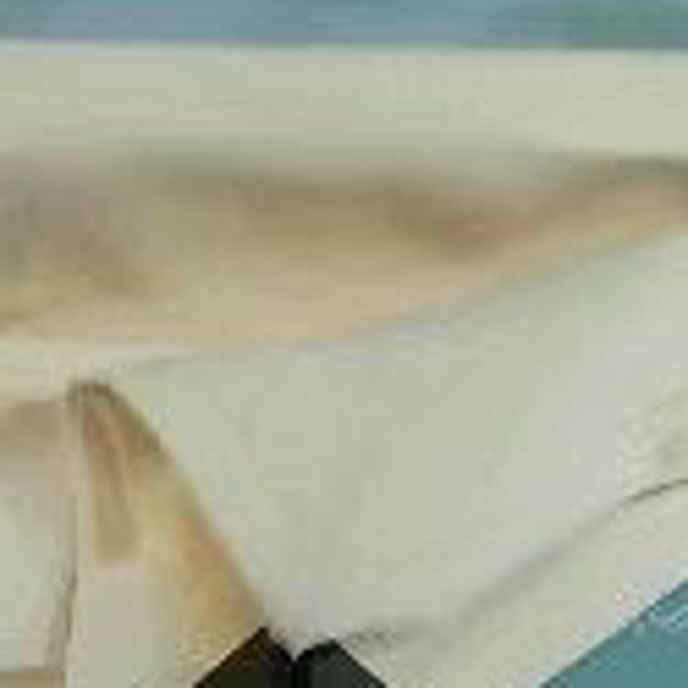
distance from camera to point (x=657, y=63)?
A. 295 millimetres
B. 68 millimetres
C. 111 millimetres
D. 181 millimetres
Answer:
A
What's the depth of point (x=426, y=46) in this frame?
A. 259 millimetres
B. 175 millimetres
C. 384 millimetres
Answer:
A
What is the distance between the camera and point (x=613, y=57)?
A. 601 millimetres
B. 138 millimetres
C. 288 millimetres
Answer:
C
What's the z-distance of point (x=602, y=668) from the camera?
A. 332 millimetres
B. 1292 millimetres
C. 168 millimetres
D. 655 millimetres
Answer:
A
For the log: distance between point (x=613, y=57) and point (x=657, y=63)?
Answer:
13 millimetres.
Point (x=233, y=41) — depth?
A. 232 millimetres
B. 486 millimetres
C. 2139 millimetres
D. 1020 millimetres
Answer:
A
